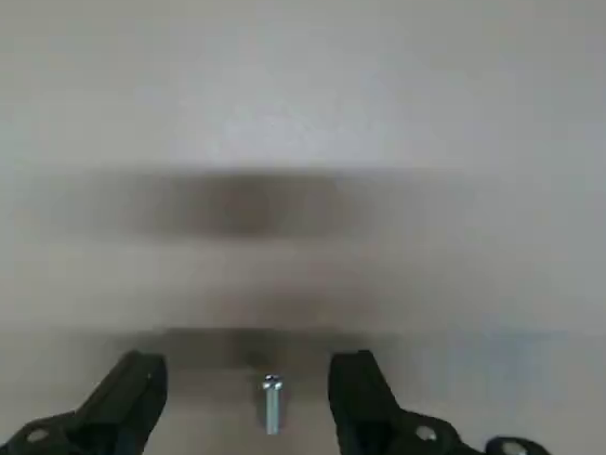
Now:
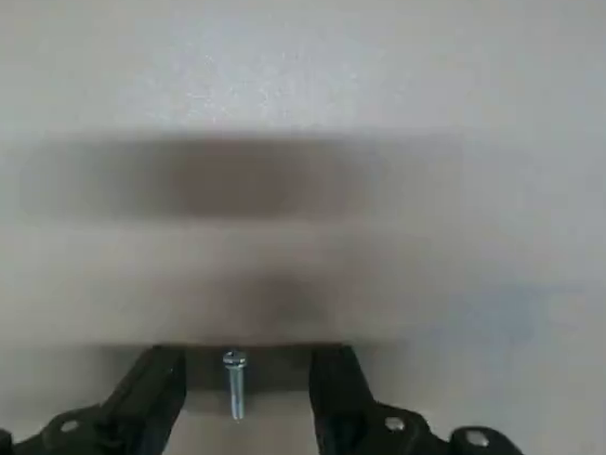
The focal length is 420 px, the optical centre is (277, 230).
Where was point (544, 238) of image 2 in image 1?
[534, 292]
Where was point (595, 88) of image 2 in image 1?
[575, 171]
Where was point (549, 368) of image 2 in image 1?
[539, 404]
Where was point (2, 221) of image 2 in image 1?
[89, 259]
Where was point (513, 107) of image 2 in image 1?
[508, 184]
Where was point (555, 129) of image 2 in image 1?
[543, 202]
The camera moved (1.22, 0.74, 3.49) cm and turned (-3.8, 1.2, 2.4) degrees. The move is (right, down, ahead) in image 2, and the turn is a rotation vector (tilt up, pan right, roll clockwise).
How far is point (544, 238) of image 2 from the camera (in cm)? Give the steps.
Match in image 1: (534, 292)
Lens distortion: small
Without the rotation = (534, 292) rotated by (3.8, -1.2, -2.4) degrees = (522, 253)
Parallax in x = 522 - 544 = -22 px
Pixels from centre = 522 - 277 = 245 px
Depth = (focal length * move right - pixels from centre * move ahead) / parallax = (420 * 1.22 - 245 * 3.49) / (-22) = (512.4 - 855.05) / (-22) = -342.65 / (-22) = 15.6 cm
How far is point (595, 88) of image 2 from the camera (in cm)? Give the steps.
Match in image 1: (575, 171)
Lens distortion: small
Without the rotation = (575, 171) rotated by (3.8, -1.2, -2.4) degrees = (562, 131)
Parallax in y = 131 - 88 = 43 px
Pixels from centre = 131 - 230 = -99 px
Depth = (focal length * move down - pixels from centre * move ahead) / parallax = (420 * 0.74 - (-99) * 3.49) / 43 = (310.8 - (-345.51)) / 43 = 656.31 / 43 = 15.3 cm
